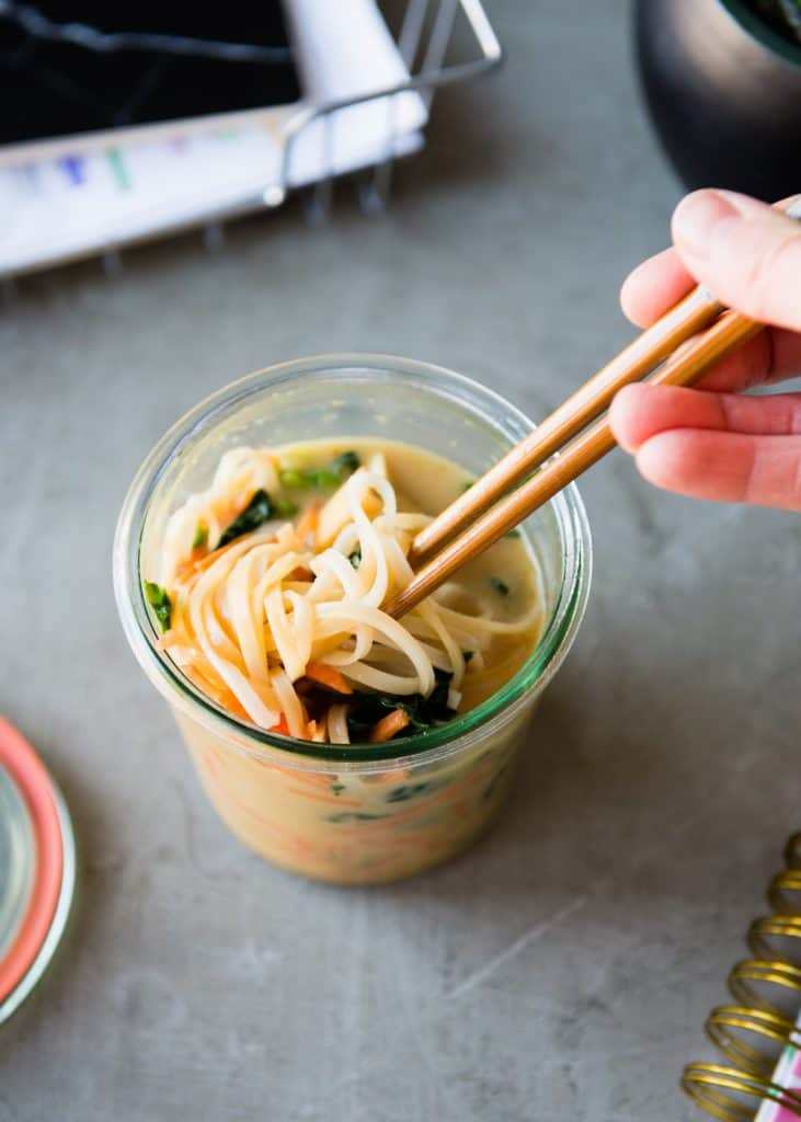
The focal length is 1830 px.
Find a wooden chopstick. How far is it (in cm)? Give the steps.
Pixel: (569, 462)
Endpoints: (387, 610), (744, 318)
Apparent size = √((744 − 387)² + (610 − 318)²) = 461 px
True size ≈ 9.7 cm
Depth = focal length × true size ÷ apparent size = 1830 × 9.7 ÷ 461 = 38.5 cm
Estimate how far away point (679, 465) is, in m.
0.379
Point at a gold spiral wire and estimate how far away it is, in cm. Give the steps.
Pixel: (748, 1025)
Endpoints: (707, 1022), (800, 1038)
Apparent size = √((800 − 707)² + (1038 − 1022)²) = 94 px
True size ≈ 2.4 cm
Depth = focal length × true size ÷ apparent size = 1830 × 2.4 ÷ 94 = 46.7 cm
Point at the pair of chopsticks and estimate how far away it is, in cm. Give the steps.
Pixel: (567, 426)
Endpoints: (385, 608), (799, 218)
Apparent size = √((799 − 385)² + (608 − 218)²) = 569 px
True size ≈ 12.0 cm
Depth = focal length × true size ÷ apparent size = 1830 × 12.0 ÷ 569 = 38.6 cm
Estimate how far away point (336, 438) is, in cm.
46.6
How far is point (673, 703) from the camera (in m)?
0.508
